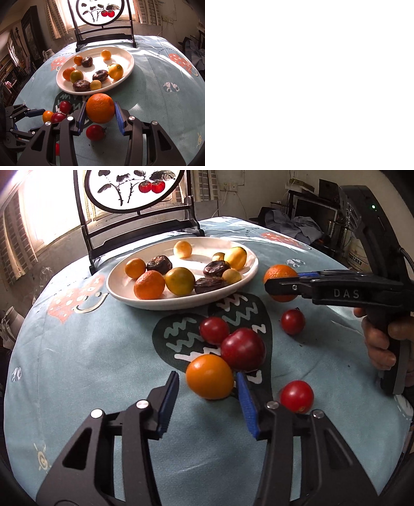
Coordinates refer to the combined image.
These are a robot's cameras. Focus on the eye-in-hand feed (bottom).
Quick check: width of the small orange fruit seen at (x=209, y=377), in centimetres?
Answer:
~3.7 cm.
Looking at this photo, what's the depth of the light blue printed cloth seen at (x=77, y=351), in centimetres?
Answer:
~15.8 cm.
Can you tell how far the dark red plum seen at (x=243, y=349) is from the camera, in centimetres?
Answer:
~12.5 cm.
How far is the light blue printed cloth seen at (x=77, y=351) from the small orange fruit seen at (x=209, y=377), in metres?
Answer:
~0.179 m.
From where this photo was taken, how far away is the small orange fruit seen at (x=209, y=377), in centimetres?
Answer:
~11.5 cm.
